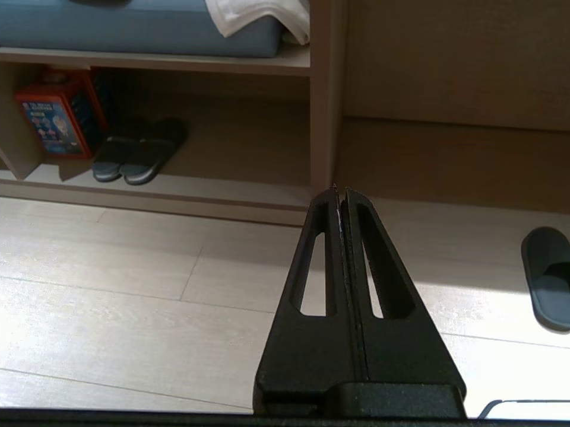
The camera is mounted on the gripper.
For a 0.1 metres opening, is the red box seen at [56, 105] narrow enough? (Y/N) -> N
